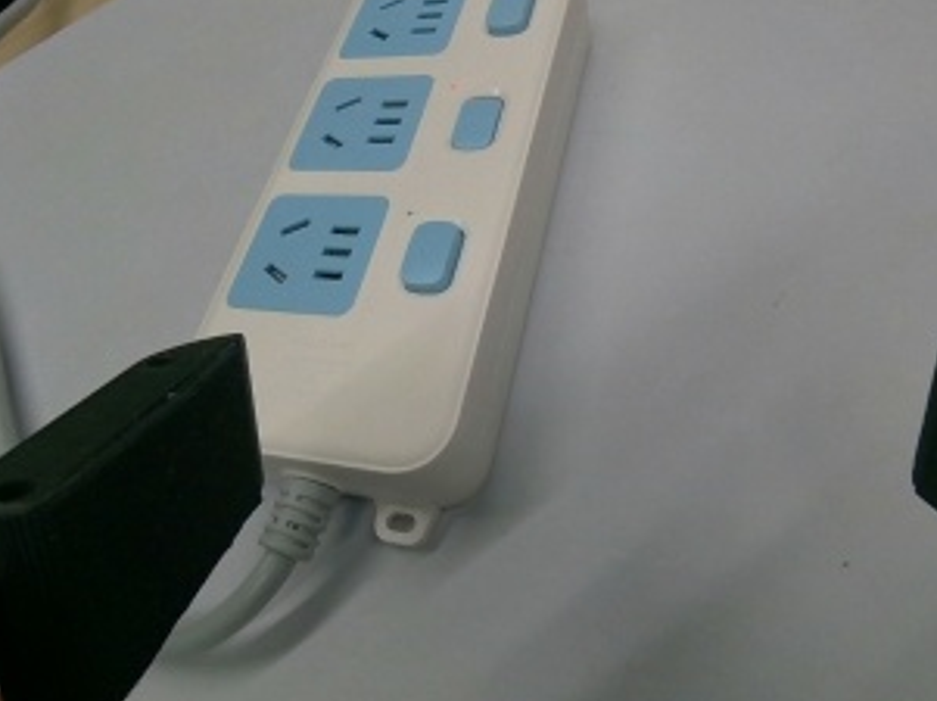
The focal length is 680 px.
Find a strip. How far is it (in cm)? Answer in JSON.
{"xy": [400, 210], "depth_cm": 16.2}
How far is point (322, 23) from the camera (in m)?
0.254
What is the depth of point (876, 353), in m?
0.151
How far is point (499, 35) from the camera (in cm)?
18.4
